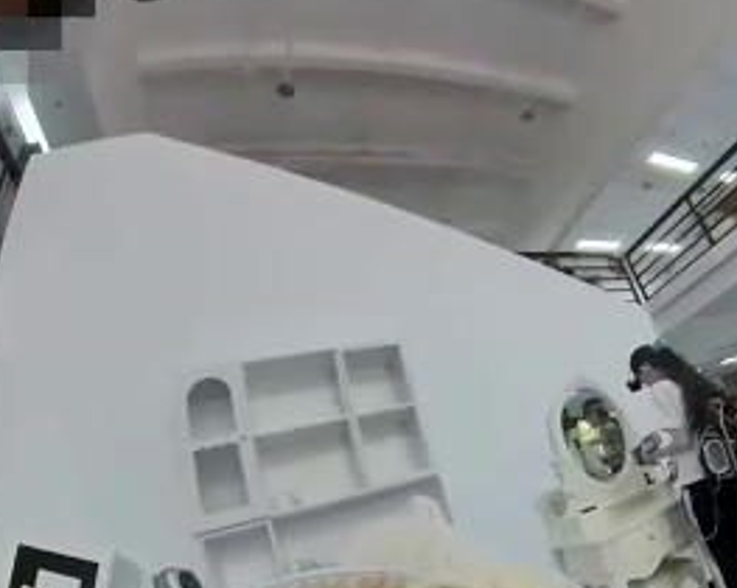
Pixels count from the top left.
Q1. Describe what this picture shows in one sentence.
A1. A tilted view of a white partition wall with a white compartment shelf, and to the right a person in headgear standing at a white dressing table with an oval mirror, under a high ceiling.

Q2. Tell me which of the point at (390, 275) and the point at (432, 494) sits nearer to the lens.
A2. The point at (432, 494)

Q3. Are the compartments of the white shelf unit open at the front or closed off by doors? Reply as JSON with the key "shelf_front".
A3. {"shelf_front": "open"}

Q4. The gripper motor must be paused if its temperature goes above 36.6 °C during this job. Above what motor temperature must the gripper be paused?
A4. It must be paused above 36.6 °C.

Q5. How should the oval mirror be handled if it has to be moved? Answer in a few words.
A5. Gently, holding it by the frame.

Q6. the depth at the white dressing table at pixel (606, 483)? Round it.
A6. 178 centimeters

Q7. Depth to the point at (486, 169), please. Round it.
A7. 619 centimeters

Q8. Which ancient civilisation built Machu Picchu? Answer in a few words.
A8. The Inca

